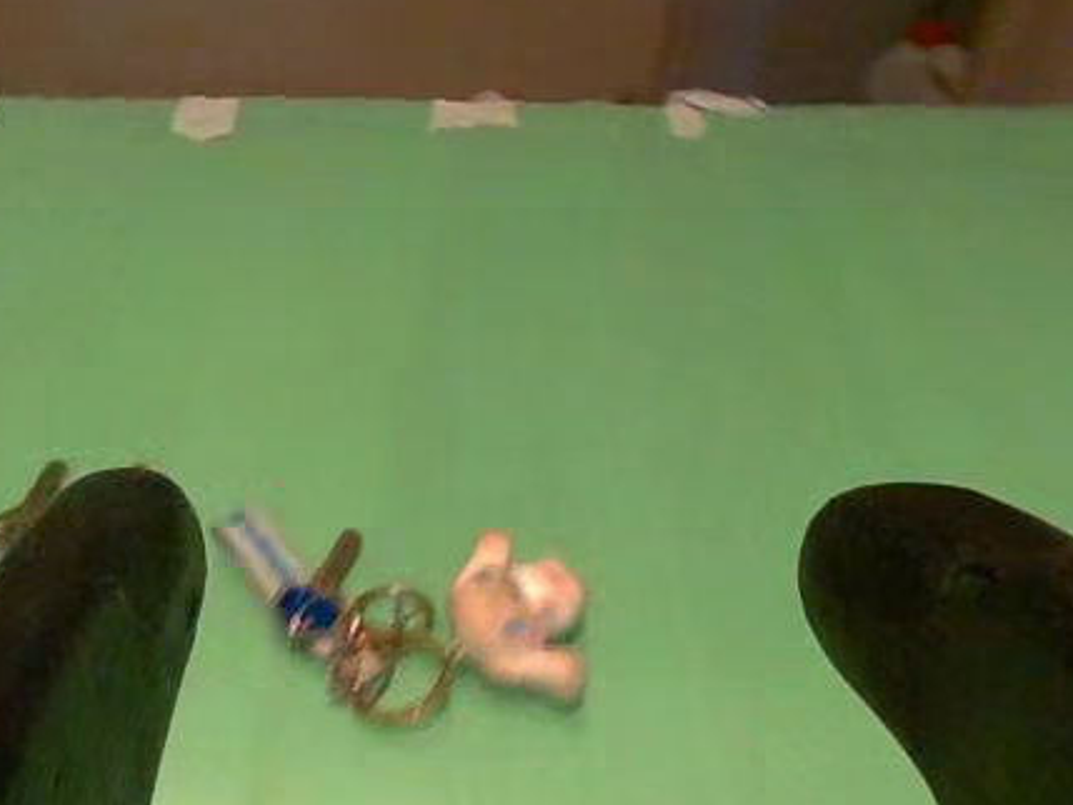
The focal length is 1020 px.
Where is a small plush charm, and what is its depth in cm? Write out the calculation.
Position in the image: (513, 611)
Opposite edges: (496, 681), (559, 561)
Span in pixels = √((559 - 496)² + (681 - 561)²) = 136 px
Real span ≈ 3.7 cm
Depth = focal length · real span / span in pixels = 1020 · 3.7 / 136 = 27.8 cm
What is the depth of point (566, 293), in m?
0.414
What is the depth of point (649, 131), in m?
0.519
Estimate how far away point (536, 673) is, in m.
0.271
